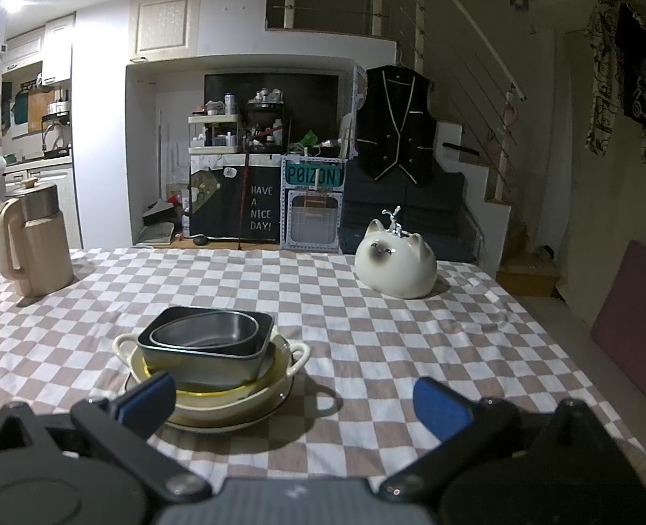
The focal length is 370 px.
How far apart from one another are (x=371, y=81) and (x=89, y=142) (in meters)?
1.834

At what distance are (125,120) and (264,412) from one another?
2297mm

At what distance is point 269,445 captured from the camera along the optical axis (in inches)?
13.32

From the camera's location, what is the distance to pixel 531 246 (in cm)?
288.8

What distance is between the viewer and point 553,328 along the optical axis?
2164 mm

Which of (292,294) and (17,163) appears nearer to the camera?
(292,294)

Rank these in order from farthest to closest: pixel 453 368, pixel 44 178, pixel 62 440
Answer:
pixel 44 178, pixel 453 368, pixel 62 440

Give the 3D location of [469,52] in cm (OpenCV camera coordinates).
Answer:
(97.3, -138.3, 200.0)

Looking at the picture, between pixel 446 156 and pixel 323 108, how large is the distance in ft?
2.970

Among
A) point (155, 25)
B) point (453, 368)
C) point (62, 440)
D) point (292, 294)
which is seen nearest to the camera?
point (62, 440)

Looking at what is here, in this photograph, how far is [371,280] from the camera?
0.710m

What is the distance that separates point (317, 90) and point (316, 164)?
63.3 centimetres

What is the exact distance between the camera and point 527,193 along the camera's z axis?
2.645 meters

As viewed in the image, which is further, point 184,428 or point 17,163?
point 17,163

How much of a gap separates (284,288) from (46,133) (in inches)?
111.61

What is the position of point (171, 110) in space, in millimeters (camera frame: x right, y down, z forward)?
(-1095, -1151, 2420)

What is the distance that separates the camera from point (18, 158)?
2.353 meters

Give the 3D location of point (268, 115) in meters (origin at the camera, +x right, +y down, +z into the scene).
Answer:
(-0.340, -0.966, 2.263)

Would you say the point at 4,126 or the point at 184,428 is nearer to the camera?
the point at 184,428

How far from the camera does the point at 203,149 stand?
2218mm

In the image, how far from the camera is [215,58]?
77.30 inches

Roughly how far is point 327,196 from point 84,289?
1771 mm

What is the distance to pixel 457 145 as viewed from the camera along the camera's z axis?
2.170m
